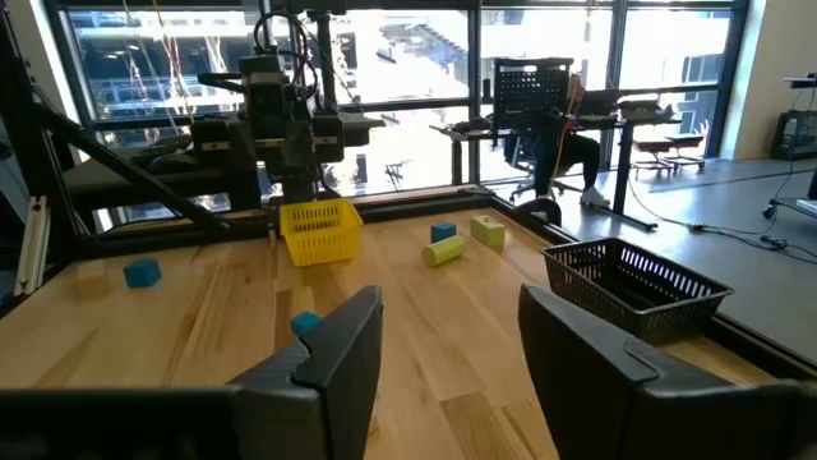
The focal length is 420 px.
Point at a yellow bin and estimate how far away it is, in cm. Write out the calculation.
Position in the image: (329, 234)
Edge pixels: (285, 236), (359, 227)
Span in pixels = √((359 − 285)² + (236 − 227)²) = 75 px
Physical span ≈ 10.2 cm
Distance = focal length × physical span ÷ span in pixels = 420 × 10.2 ÷ 75 = 57.1 cm
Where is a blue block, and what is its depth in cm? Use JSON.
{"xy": [143, 274], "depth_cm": 54.8}
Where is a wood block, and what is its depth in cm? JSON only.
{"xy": [487, 229], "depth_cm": 64.8}
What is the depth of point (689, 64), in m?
4.175
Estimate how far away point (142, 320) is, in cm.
47.5
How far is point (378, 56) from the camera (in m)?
3.360
